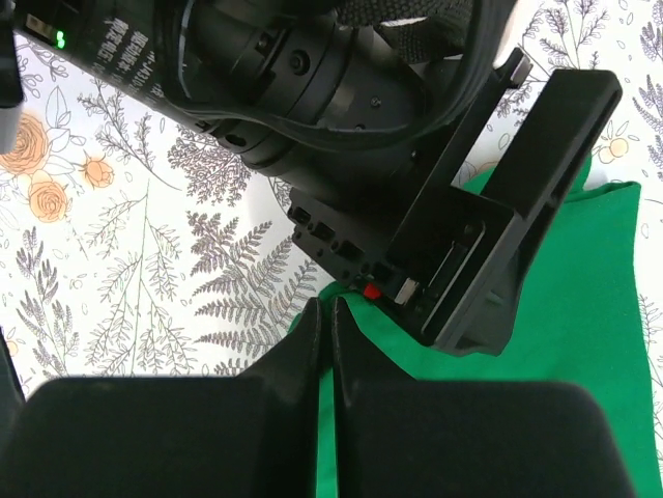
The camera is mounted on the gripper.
Question: Determine whether the surface at (127, 24) is positioned farther from the camera than the surface at (226, 135).
Options: No | Yes
Answer: No

Question: the depth at the surface at (582, 116)?
Options: 62 mm | 32 mm | 119 mm | 228 mm
Answer: 119 mm

Question: Could you check which is nearer to the camera, the surface at (222, 193) or the surface at (364, 185)?
Options: the surface at (364, 185) | the surface at (222, 193)
Answer: the surface at (364, 185)

Question: In this picture, how far from the camera is the surface at (301, 283)?
Options: 252 mm | 46 mm | 143 mm | 81 mm
Answer: 252 mm

Question: how far is the surface at (127, 24) from the surface at (226, 135) in real life
Options: 62 mm | 11 mm | 20 mm | 35 mm
Answer: 35 mm

Question: What's the camera's distance to the surface at (71, 206)?
Options: 125 mm | 60 mm | 260 mm
Answer: 260 mm

